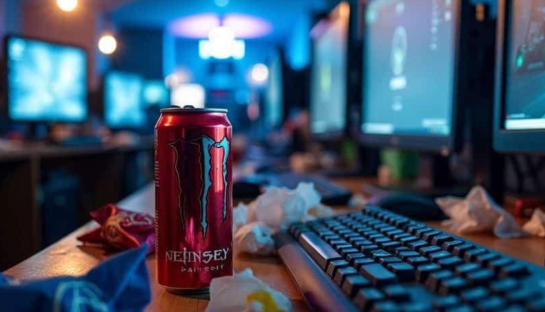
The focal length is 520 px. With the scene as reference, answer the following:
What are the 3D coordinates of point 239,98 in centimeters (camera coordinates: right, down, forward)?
(-86, -151, 1377)

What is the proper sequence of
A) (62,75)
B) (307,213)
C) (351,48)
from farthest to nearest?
(62,75) > (351,48) > (307,213)

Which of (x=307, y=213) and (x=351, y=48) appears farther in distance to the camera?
(x=351, y=48)

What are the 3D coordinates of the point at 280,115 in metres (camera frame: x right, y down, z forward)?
(0.06, -0.28, 3.59)

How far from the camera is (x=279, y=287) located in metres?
0.54

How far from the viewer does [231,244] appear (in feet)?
1.67

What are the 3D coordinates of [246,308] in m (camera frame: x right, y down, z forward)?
(-0.02, 0.12, 0.42)

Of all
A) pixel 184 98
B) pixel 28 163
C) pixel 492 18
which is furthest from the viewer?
pixel 184 98

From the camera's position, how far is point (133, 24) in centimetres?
1010

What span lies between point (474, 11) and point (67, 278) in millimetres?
976

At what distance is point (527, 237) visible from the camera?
753 millimetres

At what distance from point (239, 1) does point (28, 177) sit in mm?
6446

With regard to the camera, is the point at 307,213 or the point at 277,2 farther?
the point at 277,2

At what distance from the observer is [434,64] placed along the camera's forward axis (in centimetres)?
110

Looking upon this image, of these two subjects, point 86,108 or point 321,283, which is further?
point 86,108

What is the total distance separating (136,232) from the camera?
0.70 metres

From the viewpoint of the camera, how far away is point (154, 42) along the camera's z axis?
1026cm

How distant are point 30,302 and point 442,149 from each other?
836 mm

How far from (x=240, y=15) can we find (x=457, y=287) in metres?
9.56

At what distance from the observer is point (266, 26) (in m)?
10.7

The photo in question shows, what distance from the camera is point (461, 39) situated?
97 centimetres

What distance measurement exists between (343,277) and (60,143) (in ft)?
8.22

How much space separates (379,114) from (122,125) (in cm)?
340
